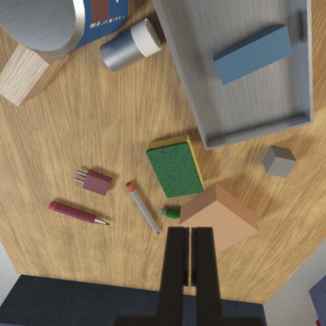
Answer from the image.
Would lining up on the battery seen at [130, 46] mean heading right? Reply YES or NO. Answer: NO
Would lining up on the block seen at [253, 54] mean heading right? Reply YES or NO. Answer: YES
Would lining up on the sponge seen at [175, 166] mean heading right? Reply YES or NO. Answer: NO
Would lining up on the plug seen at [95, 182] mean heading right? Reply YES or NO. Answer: NO
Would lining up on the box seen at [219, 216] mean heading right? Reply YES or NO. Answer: YES
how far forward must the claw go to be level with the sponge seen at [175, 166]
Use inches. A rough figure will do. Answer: 9
